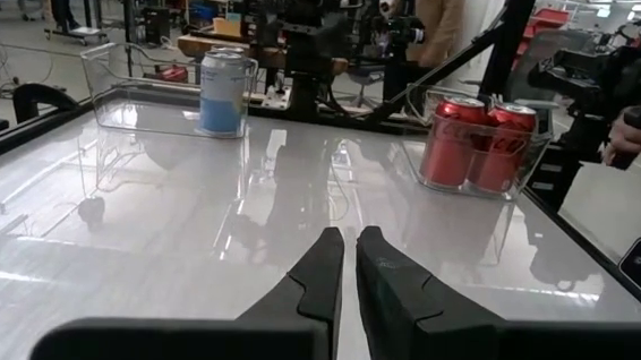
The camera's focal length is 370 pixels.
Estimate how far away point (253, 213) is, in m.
0.41
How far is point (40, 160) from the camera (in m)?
0.46
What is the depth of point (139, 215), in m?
0.38
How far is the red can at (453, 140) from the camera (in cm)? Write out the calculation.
True size ≈ 12.4 cm
Edge pixels: (441, 184), (465, 98)
Size in the image = √((465 - 441)² + (184 - 98)²) = 89 px
Depth = focal length × true size / size in the image = 370 × 12.4 / 89 = 51.6 cm
